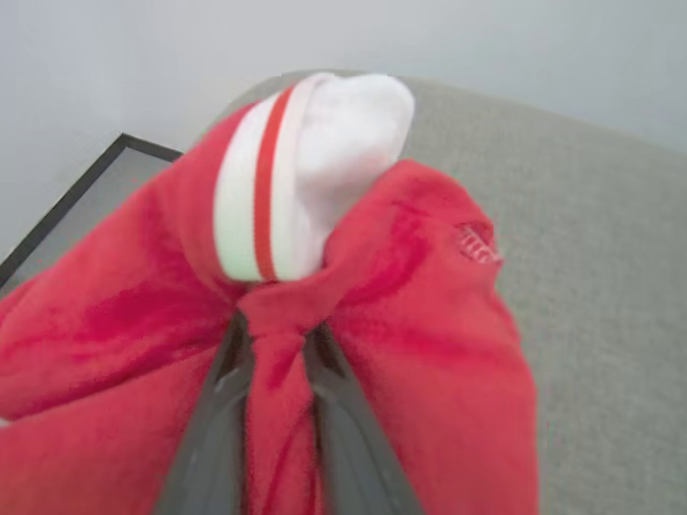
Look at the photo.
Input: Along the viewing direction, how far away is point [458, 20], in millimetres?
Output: 369 mm
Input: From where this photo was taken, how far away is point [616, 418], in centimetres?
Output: 17.4 cm
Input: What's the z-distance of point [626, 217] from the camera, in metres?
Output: 0.240 m
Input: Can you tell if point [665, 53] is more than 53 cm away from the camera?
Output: no
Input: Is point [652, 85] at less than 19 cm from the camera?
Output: no
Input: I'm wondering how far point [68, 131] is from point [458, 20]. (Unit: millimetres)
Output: 558 mm
